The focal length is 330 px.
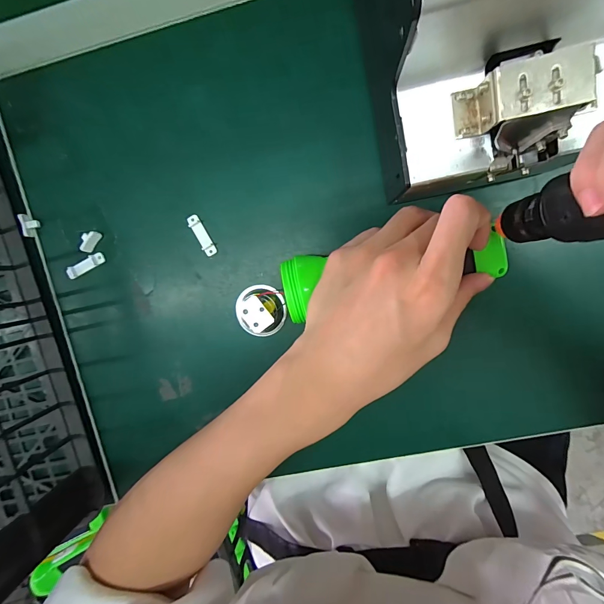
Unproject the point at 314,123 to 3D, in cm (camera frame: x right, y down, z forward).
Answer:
(1.1, -14.9, 27.6)

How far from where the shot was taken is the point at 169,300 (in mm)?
302

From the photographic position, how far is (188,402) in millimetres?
310

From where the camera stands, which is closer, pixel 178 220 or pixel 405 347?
pixel 405 347

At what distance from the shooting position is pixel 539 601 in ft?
0.59

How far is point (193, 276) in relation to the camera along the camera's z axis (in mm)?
295

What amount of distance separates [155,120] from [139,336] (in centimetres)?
19.0

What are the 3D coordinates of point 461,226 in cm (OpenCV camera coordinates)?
(8.4, -4.0, 17.2)

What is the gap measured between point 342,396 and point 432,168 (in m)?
0.14

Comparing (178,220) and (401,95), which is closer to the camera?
(401,95)

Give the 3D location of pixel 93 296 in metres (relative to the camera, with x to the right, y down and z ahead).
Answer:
(-0.193, -0.006, 0.320)

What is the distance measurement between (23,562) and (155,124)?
1.158 ft

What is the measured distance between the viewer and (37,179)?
303 millimetres

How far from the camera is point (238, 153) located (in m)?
0.29

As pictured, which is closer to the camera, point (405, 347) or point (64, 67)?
point (405, 347)

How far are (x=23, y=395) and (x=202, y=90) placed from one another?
0.32m

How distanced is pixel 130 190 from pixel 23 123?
0.362ft

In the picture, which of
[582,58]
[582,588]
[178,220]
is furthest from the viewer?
[178,220]

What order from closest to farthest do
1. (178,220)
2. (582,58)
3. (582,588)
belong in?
(582,58)
(582,588)
(178,220)

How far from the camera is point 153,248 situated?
0.29 m

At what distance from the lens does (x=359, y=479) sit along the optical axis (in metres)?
0.35

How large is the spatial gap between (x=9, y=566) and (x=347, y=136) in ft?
1.33

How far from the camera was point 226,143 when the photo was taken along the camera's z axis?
0.29 m
